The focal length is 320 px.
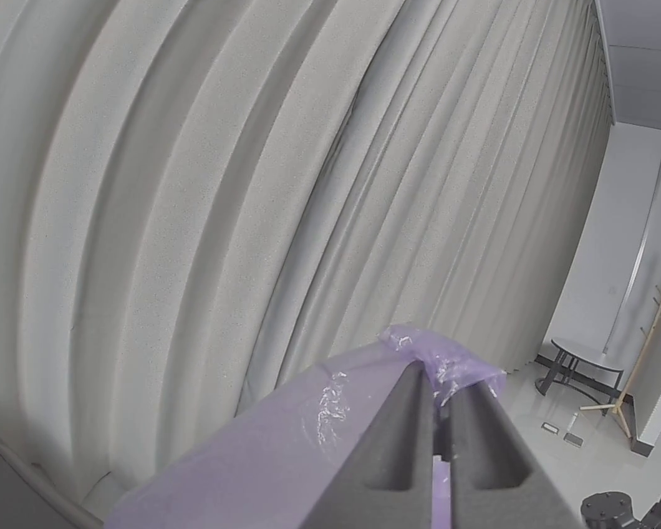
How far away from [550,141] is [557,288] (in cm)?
182.1

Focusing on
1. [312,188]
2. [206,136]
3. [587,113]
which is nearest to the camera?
[206,136]

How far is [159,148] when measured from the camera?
23.02 inches

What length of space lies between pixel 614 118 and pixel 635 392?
3.01 meters

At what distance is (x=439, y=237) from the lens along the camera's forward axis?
1092mm

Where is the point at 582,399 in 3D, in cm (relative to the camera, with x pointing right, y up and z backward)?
(208.4, -133.1, -224.1)

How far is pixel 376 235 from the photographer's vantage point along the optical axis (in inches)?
36.76

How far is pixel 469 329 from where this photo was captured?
1.55 m

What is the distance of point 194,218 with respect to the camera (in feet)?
2.02

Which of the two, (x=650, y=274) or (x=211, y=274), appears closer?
(x=211, y=274)

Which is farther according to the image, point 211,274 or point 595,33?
point 595,33

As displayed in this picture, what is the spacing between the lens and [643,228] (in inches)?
90.29

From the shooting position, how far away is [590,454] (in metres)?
1.45

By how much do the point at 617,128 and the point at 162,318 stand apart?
4.32m

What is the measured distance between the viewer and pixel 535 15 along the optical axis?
971 mm

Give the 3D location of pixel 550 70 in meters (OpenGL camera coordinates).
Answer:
(1.107, 1.003, -1.212)

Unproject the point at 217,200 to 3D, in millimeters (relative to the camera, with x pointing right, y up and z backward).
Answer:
(-216, 113, -618)

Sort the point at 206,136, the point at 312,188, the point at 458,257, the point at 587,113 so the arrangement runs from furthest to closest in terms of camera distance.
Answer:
the point at 587,113 > the point at 458,257 > the point at 312,188 > the point at 206,136

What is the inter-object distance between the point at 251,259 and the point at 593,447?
2280 mm

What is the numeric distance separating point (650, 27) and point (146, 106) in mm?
2991

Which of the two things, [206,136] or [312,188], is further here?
[312,188]

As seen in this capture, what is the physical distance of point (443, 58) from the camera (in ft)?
2.60

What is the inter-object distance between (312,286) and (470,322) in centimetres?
103.0
